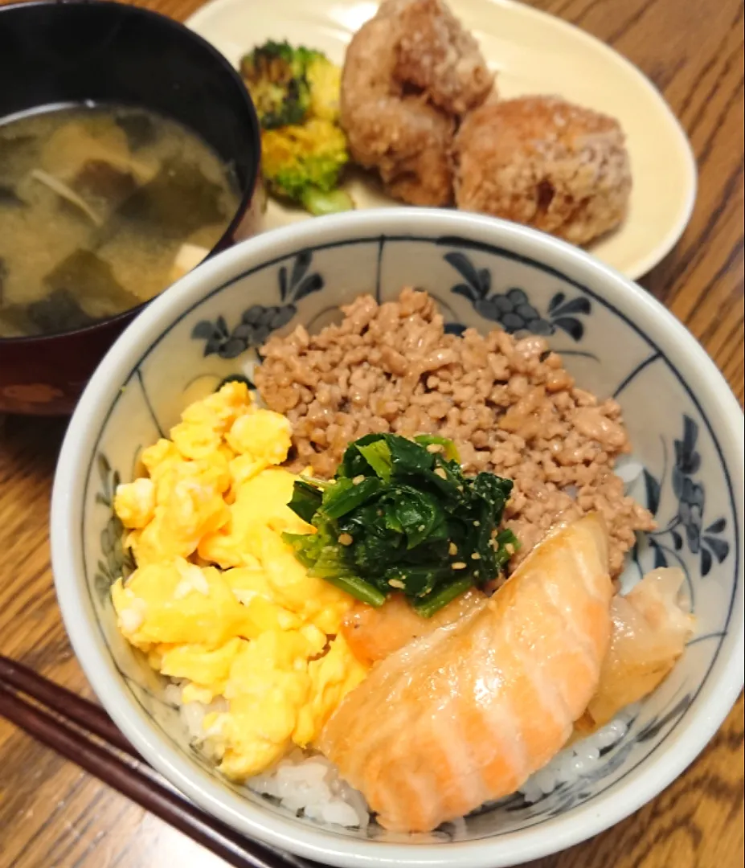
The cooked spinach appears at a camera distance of 25 cm.
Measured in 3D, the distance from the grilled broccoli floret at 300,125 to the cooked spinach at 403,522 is 16 cm.
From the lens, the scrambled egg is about 26 cm away.
